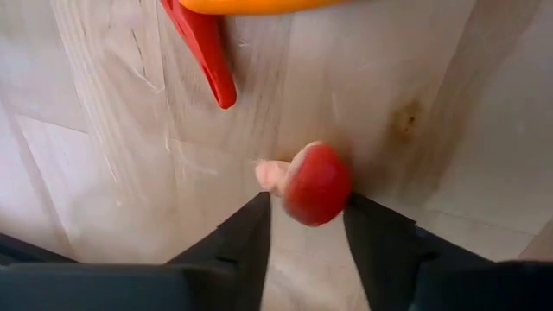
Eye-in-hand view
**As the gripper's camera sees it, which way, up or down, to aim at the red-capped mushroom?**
up

